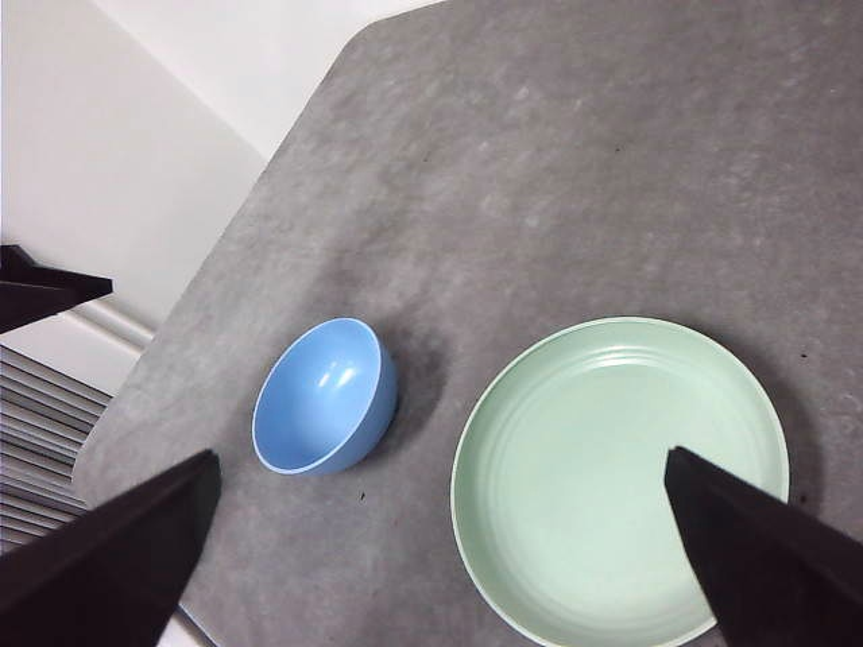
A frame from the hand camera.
Counting only the direction the gripper points, the plate at x=620, y=477 is ahead of the jaw tips by 20.4 cm.
In the pointing direction, the distance still to close between the jaws and the bowl at x=325, y=394 is 37.6 cm.
The end effector points straight at the plate at x=620, y=477 after shifting 10.7 cm to the right and 14.8 cm down.
To reach the bowl at x=325, y=394, the hand has to go left.
